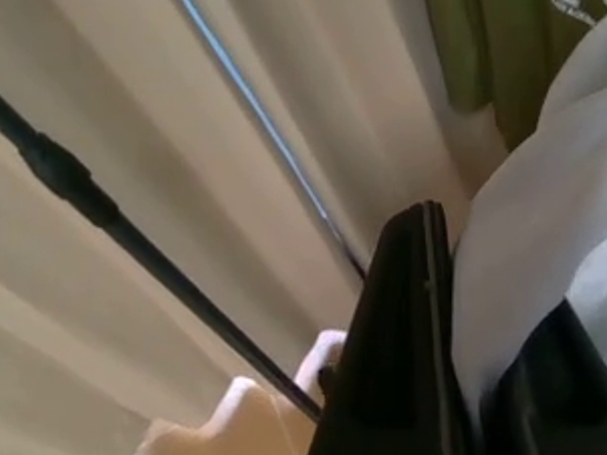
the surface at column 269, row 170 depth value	899 mm
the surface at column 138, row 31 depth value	741 mm
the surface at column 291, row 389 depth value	905 mm
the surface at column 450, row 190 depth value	1060 mm
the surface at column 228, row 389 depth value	1328 mm
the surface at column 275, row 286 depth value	1162 mm
